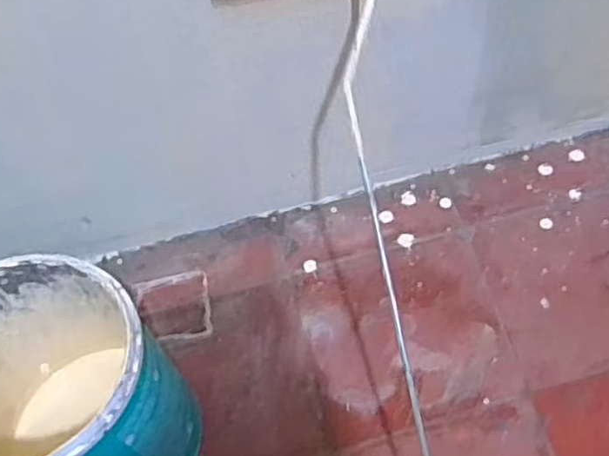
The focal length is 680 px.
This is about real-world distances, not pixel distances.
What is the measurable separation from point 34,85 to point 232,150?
19.1 centimetres

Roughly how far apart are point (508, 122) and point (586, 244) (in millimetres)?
166

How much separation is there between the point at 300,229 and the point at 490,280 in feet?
0.731

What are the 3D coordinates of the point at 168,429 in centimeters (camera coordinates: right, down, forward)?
(-11.9, 17.8, 60.0)

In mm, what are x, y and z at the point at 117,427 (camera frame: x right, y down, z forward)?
(-140, 152, 520)

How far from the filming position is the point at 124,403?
0.505 m

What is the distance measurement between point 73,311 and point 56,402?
119 mm

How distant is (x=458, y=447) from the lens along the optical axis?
623mm

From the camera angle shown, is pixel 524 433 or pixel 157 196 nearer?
pixel 524 433

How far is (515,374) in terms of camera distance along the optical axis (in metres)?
0.657

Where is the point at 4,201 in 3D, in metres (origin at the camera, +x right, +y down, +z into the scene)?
(-0.293, -0.023, 0.728)

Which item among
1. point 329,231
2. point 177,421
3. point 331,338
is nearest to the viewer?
point 177,421

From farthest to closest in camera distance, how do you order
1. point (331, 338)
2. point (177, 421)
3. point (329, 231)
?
point (329, 231) → point (331, 338) → point (177, 421)

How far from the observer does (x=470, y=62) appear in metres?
0.688

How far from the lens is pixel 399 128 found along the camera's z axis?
74.6cm

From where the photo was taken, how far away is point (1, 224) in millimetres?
750

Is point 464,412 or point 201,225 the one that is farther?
point 201,225

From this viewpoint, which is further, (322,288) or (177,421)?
(322,288)

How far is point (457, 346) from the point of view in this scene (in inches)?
26.92

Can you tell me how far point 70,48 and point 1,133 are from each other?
4.52 inches

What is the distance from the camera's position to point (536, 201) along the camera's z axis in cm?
77.0

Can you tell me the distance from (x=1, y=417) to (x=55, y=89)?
0.306 metres

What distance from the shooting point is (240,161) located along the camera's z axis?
75.3cm
